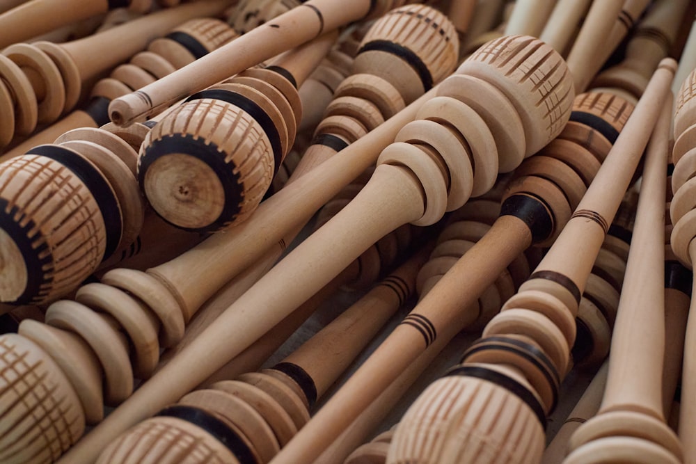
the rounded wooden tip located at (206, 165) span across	2.3 inches
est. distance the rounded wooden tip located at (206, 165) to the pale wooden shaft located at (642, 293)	8.3 inches
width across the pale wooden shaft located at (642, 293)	0.7 inches
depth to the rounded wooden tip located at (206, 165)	20.5 inches
